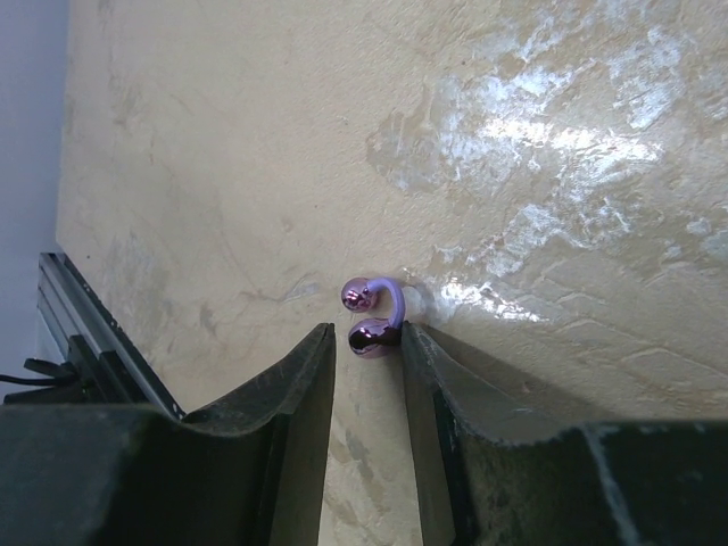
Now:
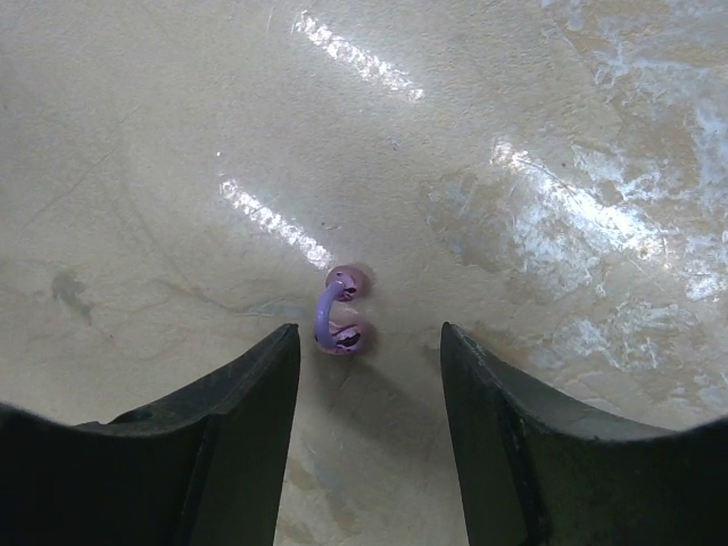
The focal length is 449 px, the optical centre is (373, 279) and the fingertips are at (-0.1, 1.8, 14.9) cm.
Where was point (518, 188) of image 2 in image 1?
[434, 105]
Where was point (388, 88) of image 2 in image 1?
[334, 81]
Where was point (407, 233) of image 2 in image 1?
[367, 187]
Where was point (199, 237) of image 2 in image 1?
[256, 250]
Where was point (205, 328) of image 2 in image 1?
[267, 321]
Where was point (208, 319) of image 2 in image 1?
[268, 313]
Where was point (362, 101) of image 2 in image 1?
[322, 101]
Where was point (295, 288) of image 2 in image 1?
[308, 267]
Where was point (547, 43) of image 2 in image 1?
out of view
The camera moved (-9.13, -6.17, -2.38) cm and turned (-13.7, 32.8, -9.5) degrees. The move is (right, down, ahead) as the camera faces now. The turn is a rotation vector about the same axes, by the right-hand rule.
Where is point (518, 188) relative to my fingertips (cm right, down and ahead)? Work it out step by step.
Same point in image 1: (434, 105)
Lens distortion: small
Corrected for the turn = (434, 105) rotated by (13.7, -32.8, 9.5) degrees = (200, -65)
Disparity in x = 200 − 518 = -318 px
Pixels from centre = 200 − 373 = -173 px
Depth = (focal length × move right − pixels from centre × move ahead) / disparity = (449 × (-9.13) − (-173) × (-2.38)) / (-318) = (-4099.37 − 411.74) / (-318) = -4511.11 / (-318) = 14.2 cm
Right of the camera = (x − centre x) × depth / focal length = (518 − 373) × 14.2 / 449 = 4.6 cm
Down from the camera = (y − centre y) × depth / focal length = (188 − 279) × 14.2 / 449 = -2.9 cm
From the fingertips = (right, down, depth) − fingertips = (4.6, -2.9, 14.2) − (-0.1, 1.8, 14.9) = (4.7, -4.7, -0.7) cm
Would the fingertips close on that exact spot? no
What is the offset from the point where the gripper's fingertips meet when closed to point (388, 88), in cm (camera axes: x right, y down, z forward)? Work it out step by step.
Same point in image 1: (334, 81)
Lens distortion: small
Corrected for the turn = (334, 81) rotated by (13.7, -32.8, 9.5) degrees = (54, -178)
Disparity in x = 54 − 388 = -334 px
Pixels from centre = 54 − 373 = -319 px
Depth = (focal length × move right − pixels from centre × move ahead) / disparity = (449 × (-9.13) − (-319) × (-2.38)) / (-334) = (-4099.37 − 759.22) / (-334) = -4858.59 / (-334) = 14.5 cm
Right of the camera = (x − centre x) × depth / focal length = (388 − 373) × 14.5 / 449 = 0.5 cm
Down from the camera = (y − centre y) × depth / focal length = (88 − 279) × 14.5 / 449 = -6.2 cm
From the fingertips = (right, down, depth) − fingertips = (0.5, -6.2, 14.5) − (-0.1, 1.8, 14.9) = (0.6, -8.0, -0.4) cm
Would the fingertips close on that exact spot? no
